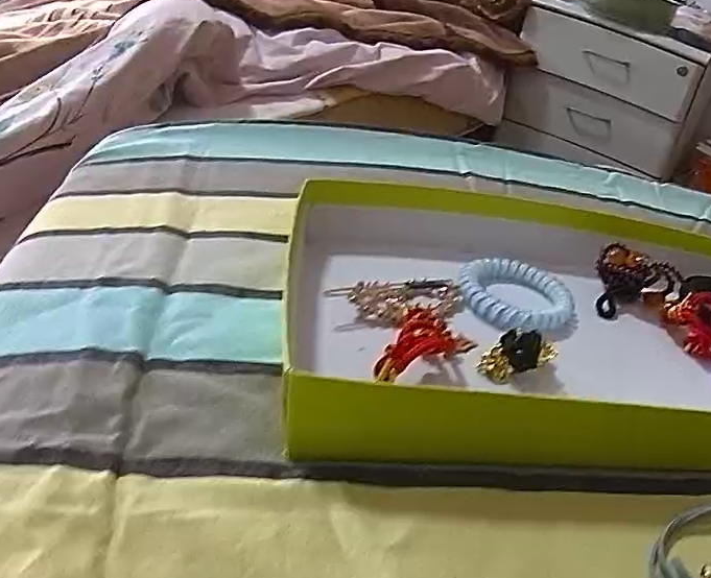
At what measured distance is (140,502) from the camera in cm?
17.3

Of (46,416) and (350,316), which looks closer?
(46,416)

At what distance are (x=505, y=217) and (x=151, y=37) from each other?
0.556 m

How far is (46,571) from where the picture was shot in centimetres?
15.0

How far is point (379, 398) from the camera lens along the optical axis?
181mm

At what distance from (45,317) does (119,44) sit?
0.547 metres

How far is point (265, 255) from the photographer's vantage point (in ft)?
0.992

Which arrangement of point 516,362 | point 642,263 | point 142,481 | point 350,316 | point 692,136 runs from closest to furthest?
1. point 142,481
2. point 516,362
3. point 350,316
4. point 642,263
5. point 692,136

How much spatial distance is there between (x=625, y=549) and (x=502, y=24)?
1.347 m

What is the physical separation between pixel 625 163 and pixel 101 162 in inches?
45.99

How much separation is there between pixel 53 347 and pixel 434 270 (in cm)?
17.2

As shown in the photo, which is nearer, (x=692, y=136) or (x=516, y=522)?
(x=516, y=522)

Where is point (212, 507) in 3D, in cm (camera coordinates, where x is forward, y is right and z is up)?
(17.5, -4.3, -6.0)

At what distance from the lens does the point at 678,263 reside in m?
0.328

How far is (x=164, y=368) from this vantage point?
0.224 meters

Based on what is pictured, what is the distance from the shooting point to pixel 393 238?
318 mm

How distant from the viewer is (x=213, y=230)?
1.048ft

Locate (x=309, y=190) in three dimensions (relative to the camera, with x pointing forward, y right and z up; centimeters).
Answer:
(30.1, -2.2, 4.7)

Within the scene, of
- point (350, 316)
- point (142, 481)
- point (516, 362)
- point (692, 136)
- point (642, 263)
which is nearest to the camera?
point (142, 481)

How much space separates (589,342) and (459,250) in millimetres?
84

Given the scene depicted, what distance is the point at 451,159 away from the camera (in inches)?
17.09

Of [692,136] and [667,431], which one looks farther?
[692,136]

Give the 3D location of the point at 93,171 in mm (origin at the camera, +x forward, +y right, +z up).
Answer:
(384, -166, 84)
